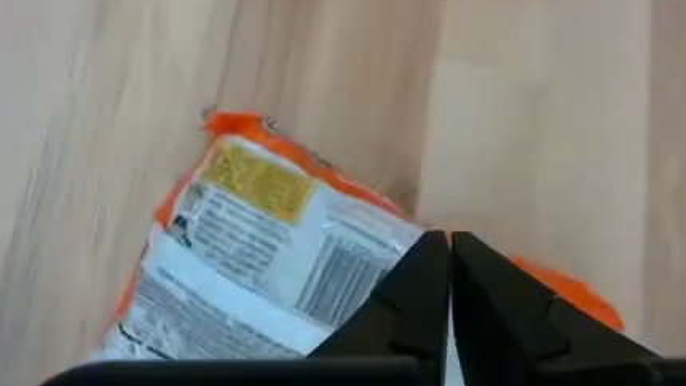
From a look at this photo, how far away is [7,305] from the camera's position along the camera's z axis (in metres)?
0.199

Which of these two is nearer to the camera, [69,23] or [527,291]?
[527,291]

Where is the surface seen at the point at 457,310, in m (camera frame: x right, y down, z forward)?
(0.021, 0.021, 0.092)

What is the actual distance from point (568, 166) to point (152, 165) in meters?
0.164

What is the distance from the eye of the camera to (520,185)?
0.639 ft

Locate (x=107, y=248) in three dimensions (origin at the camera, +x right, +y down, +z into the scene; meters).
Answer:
(-0.087, 0.020, 0.205)

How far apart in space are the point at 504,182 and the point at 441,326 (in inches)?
5.48

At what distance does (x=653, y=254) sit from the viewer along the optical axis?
188 millimetres

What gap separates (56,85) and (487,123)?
17.2cm

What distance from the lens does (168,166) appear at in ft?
0.695

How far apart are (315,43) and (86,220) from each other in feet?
0.365

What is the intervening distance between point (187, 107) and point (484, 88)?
0.394 ft

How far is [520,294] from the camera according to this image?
74 mm

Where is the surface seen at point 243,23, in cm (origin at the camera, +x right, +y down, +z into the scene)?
(-4.1, -7.1, 21.7)

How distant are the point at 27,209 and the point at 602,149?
0.724 ft

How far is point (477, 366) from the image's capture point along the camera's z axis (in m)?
0.084

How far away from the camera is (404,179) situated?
20.0 centimetres

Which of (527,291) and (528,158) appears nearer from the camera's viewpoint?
(527,291)

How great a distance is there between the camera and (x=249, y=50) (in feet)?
0.709

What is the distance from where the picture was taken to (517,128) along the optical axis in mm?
197
